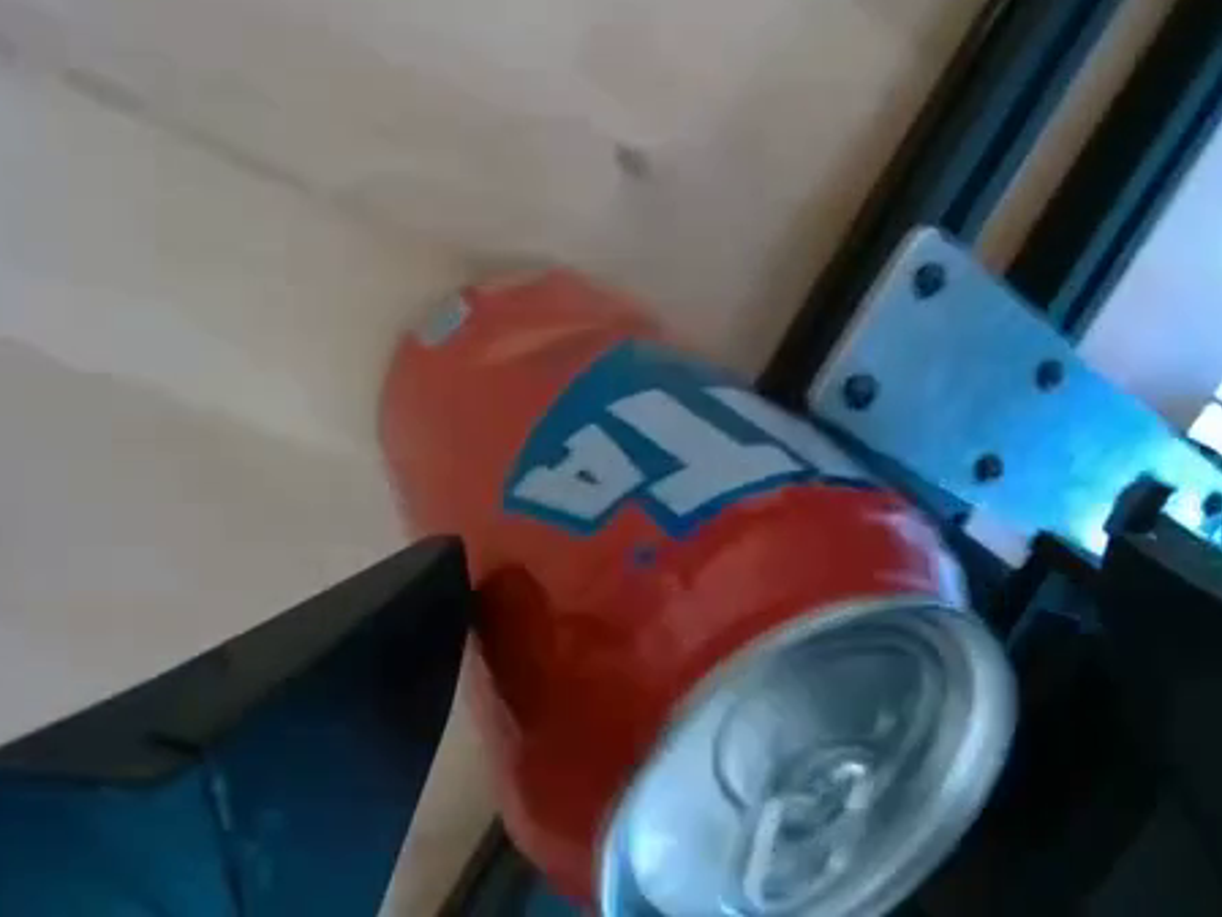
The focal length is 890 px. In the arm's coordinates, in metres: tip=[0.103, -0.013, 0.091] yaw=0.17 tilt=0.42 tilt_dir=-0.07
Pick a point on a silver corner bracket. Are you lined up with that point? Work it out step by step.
Silver corner bracket: pixel (994, 404)
Going straight down, the gripper lands at: (573, 308)
Offset right in the image ≈ 0.108 m
Offset up in the image ≈ -0.036 m
Image right, in the arm's axes = (cos(yaw), sin(yaw)) = (cos(0.17), sin(0.17)) = (0.986, 0.169)
Image up, in the arm's axes = (-sin(yaw), cos(yaw)) = (-0.169, 0.986)
Move = offset right × image right + offset up × image up = 0.108 × (0.986, 0.169) + (-0.036) × (-0.169, 0.986) = (0.113, -0.017) m
Target = tip + move = (0.103, -0.013) + (0.113, -0.017) = (0.216, -0.030) m
Length of the move = √(0.113² + (-0.017)²) = 0.114 m
Lined up (within 0.02 m)? 0.114 ≥ 0.02, so no
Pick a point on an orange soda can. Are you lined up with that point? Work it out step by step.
Orange soda can: pixel (665, 591)
Going straight down, the gripper lands at: (573, 308)
Offset right in the image ≈ -0.020 m, after correcting for the viewing angle (in raw pixels, the point is right of the landing spot)
Offset up in the image ≈ 0.007 m, after correcting for the viewing angle (in raw pixels, the point is below the landing spot)
Image right, in the arm's axes = (cos(yaw), sin(yaw)) = (cos(0.17), sin(0.17)) = (0.986, 0.169)
Image up, in the arm's axes = (-sin(yaw), cos(yaw)) = (-0.169, 0.986)
Move = offset right × image right + offset up × image up = -0.020 × (0.986, 0.169) + 0.007 × (-0.169, 0.986) = (-0.021, 0.004) m
Target = tip + move = (0.103, -0.013) + (-0.021, 0.004) = (0.082, -0.009) m
Length of the move = √((-0.021)² + 0.004²) = 0.021 m
Lined up (within 0.02 m)? 0.021 ≥ 0.02, so no
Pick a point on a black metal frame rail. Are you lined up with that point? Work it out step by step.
Black metal frame rail: pixel (1130, 126)
Going straight down, the gripper lands at: (573, 308)
Offset right in the image ≈ 0.158 m
Offset up in the image ≈ 0.032 m
Image right, in the arm's axes = (cos(yaw), sin(yaw)) = (cos(0.17), sin(0.17)) = (0.986, 0.169)
Image up, in the arm's axes = (-sin(yaw), cos(yaw)) = (-0.169, 0.986)
Move = offset right × image right + offset up × image up = 0.158 × (0.986, 0.169) + 0.032 × (-0.169, 0.986) = (0.150, 0.058) m
Target = tip + move = (0.103, -0.013) + (0.150, 0.058) = (0.253, 0.045) m
Length of the move = √(0.150² + 0.058²) = 0.161 m
Lined up (within 0.02 m)? 0.161 ≥ 0.02, so no
